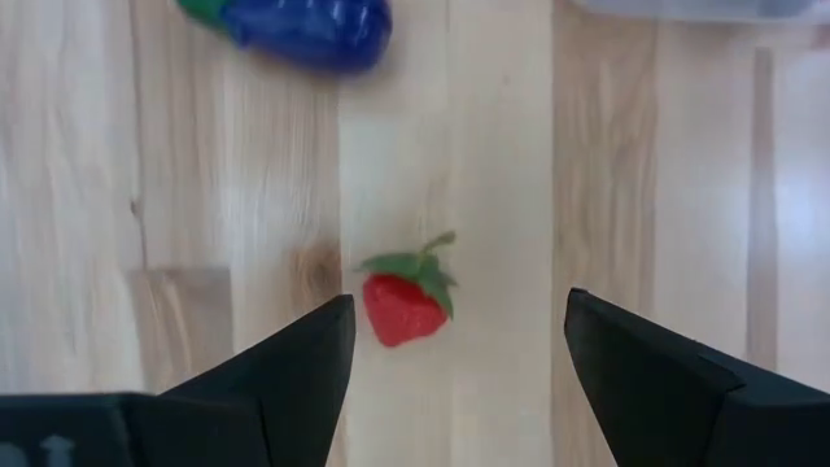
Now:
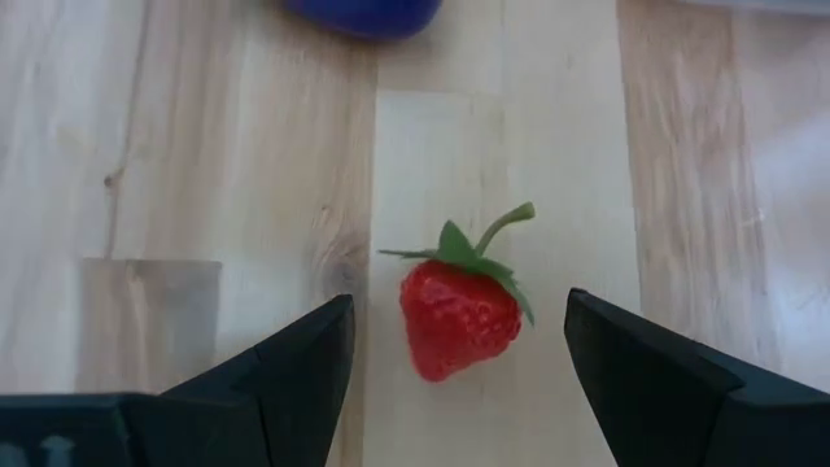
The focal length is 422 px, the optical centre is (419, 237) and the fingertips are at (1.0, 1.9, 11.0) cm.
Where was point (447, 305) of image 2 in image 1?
[395, 305]
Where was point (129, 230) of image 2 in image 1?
[155, 245]
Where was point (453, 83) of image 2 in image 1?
[405, 103]
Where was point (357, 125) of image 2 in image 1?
[324, 147]
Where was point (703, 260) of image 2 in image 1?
[605, 243]
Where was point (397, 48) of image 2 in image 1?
[355, 74]
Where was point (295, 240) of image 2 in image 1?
[283, 247]
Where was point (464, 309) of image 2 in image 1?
[406, 308]
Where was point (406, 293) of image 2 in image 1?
[367, 294]
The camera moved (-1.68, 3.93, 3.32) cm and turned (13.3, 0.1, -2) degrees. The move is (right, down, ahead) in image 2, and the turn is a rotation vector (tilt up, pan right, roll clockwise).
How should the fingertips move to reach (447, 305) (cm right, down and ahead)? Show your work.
Same point in image 1: (395, 305)
Lens distortion: small
Without the rotation = (395, 305) rotated by (-13.3, -0.1, 2) degrees = (388, 410)
Disparity in y = 410 - 305 = 105 px
Pixels from centre = 410 - 237 = 173 px
Depth = (focal length * move down - pixels from centre * move ahead) / disparity = (422 * 3.93 - 173 * 3.32) / 105 = (1658.46 - 574.36) / 105 = 1084.1 / 105 = 10.3 cm
Right of the camera = (x - centre x) * depth / focal length = (447 - 419) * 10.3 / 422 = 0.7 cm
Down from the camera = (y - centre y) * depth / focal length = (305 - 237) * 10.3 / 422 = 1.7 cm
Offset = (right, down, depth) - fingertips = (0.7, 1.7, 10.3) - (1.0, 1.9, 11.0) = (-0.3, -0.2, -0.7) cm
Would closing now pinch that exact spot? yes
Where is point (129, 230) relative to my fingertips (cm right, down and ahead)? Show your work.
Same point in image 1: (155, 245)
Lens distortion: small
Without the rotation = (155, 245) rotated by (-13.3, -0.1, 2) degrees = (144, 336)
Disparity in y = 336 - 230 = 106 px
Pixels from centre = 336 - 237 = 99 px
Depth = (focal length * move down - pixels from centre * move ahead) / disparity = (422 * 3.93 - 99 * 3.32) / 106 = (1658.46 - 328.68) / 106 = 1329.78 / 106 = 12.5 cm
Right of the camera = (x - centre x) * depth / focal length = (129 - 419) * 12.5 / 422 = -8.6 cm
Down from the camera = (y - centre y) * depth / focal length = (230 - 237) * 12.5 / 422 = -0.2 cm
Offset = (right, down, depth) - fingertips = (-8.6, -0.2, 12.5) - (1.0, 1.9, 11.0) = (-9.6, -2.1, 1.5) cm
Would closing now pinch that exact spot? no
